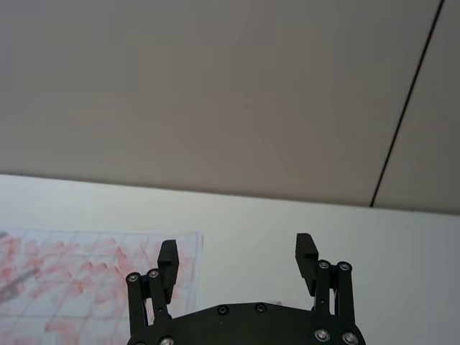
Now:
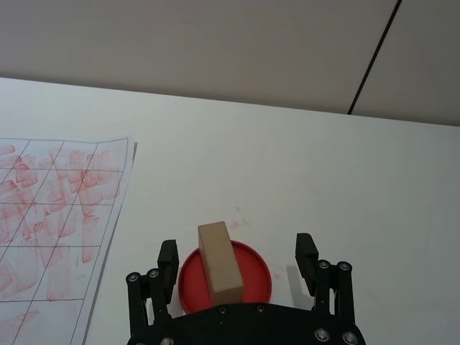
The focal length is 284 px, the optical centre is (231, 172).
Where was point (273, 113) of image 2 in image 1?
[307, 208]
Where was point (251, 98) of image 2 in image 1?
[288, 195]
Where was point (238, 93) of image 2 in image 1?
[277, 191]
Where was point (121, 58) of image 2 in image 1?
[188, 168]
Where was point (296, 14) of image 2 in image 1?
[321, 136]
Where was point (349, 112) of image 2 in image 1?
[371, 205]
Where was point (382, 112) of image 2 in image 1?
[400, 204]
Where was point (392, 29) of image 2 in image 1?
[397, 143]
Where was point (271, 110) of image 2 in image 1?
[305, 205]
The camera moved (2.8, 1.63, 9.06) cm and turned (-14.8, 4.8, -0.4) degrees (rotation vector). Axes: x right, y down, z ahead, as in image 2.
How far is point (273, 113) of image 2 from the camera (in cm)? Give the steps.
In image 1: (307, 208)
Lens distortion: small
Corrected for the turn = (307, 208) rotated by (14.8, -4.8, 0.4) degrees = (282, 135)
Disparity in y = 135 - 113 = 22 px
Pixels from centre = 135 - 172 = -37 px
Depth = (focal length × move down - pixels from centre × move ahead) / disparity = (284 × 1.63 - (-37) × 9.06) / 22 = (462.92 - (-335.22)) / 22 = 798.14 / 22 = 36.3 cm
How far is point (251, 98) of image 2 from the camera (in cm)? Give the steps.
In image 1: (288, 195)
Lens distortion: small
Corrected for the turn = (288, 195) rotated by (14.8, -4.8, 0.4) degrees = (264, 122)
Disparity in y = 122 - 98 = 24 px
Pixels from centre = 122 - 172 = -50 px
Depth = (focal length × move down - pixels from centre × move ahead) / disparity = (284 × 1.63 - (-50) × 9.06) / 24 = (462.92 - (-453)) / 24 = 915.92 / 24 = 38.2 cm
